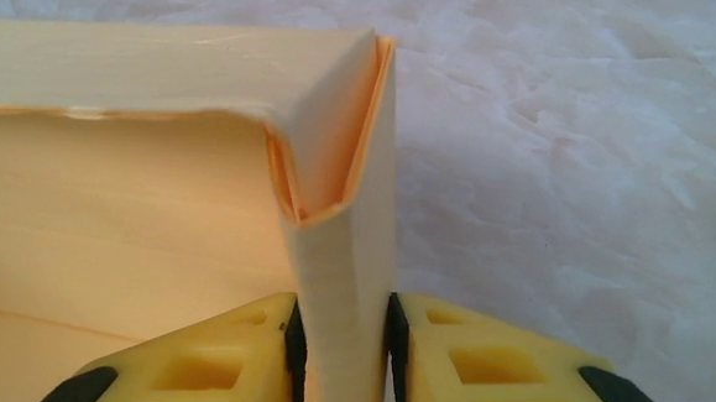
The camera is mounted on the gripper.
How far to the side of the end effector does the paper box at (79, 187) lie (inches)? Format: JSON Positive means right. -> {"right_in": -2.7}
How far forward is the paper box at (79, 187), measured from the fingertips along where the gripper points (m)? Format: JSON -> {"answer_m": 0.035}
